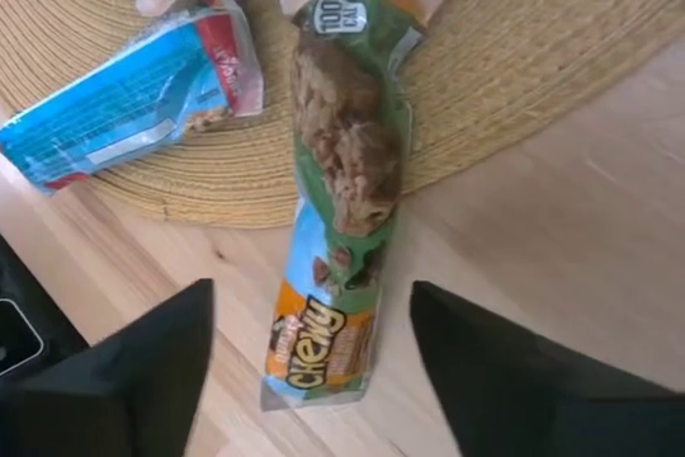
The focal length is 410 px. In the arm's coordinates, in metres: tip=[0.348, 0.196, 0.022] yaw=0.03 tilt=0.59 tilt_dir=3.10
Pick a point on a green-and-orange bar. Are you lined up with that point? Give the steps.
Green-and-orange bar: at (340, 241)
Where the gripper would land: (327, 293)
Offset right in the picture ≈ 0.003 m
Offset up in the picture ≈ 0.015 m
Picture right, in the arm's axes = (cos(yaw), sin(yaw)) = (cos(0.03), sin(0.03)) = (1.000, 0.030)
Picture up, in the arm's axes = (-sin(yaw), cos(yaw)) = (-0.030, 1.000)
Move = offset right · picture right + offset up · picture up = 0.003 · (1.000, 0.030) + 0.015 · (-0.030, 1.000) = (0.003, 0.015) m
Target = tip + move = (0.348, 0.196) + (0.003, 0.015) = (0.351, 0.211) m
Distance to move = √(0.003² + 0.015²) = 0.015 m
Lined up (within 0.02 m)? 0.015 < 0.02, so yes
